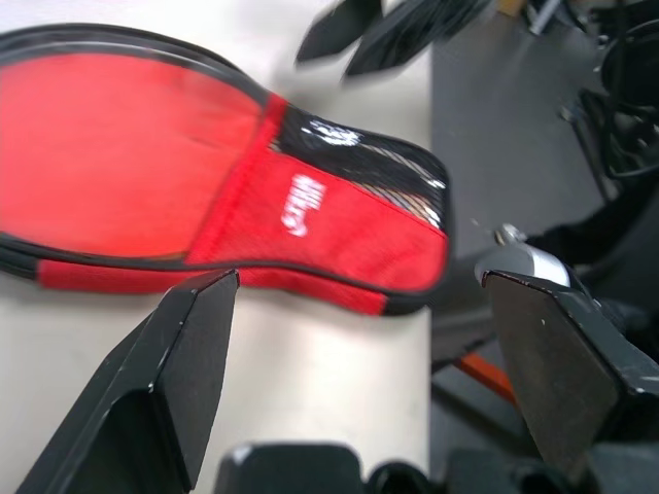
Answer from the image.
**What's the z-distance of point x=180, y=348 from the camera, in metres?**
Depth: 0.07 metres.

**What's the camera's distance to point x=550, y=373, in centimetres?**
The depth is 8 centimetres.

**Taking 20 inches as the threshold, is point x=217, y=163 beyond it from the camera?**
No

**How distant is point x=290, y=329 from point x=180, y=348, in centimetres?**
roughly 13 centimetres

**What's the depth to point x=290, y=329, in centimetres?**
Its depth is about 19 centimetres.

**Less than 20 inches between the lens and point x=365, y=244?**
Yes

